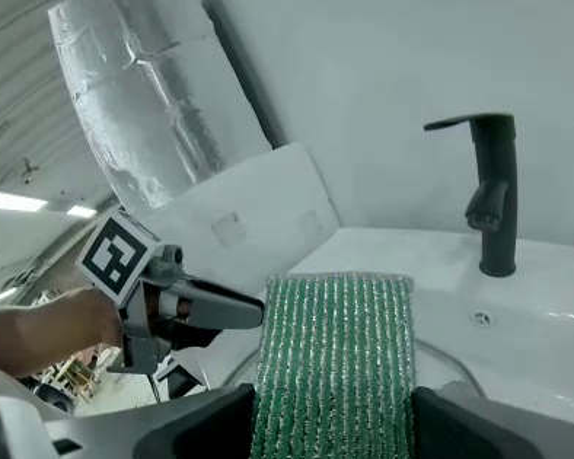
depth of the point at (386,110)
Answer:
33.8 cm
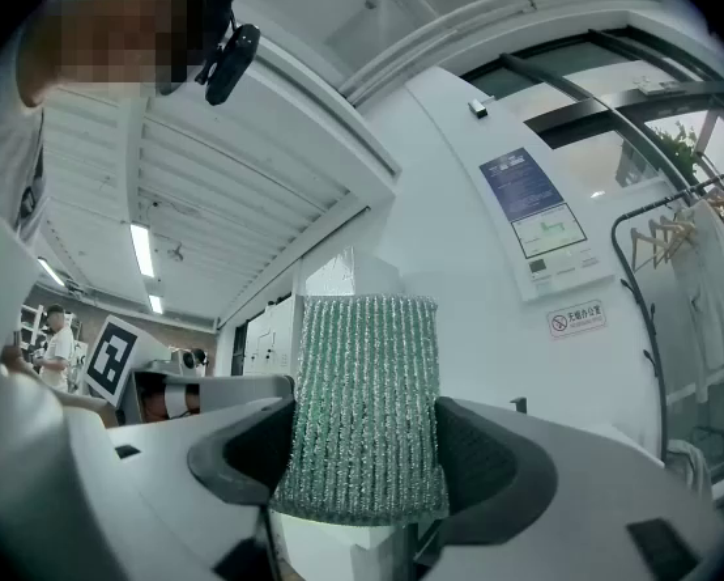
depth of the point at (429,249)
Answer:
110.7 cm
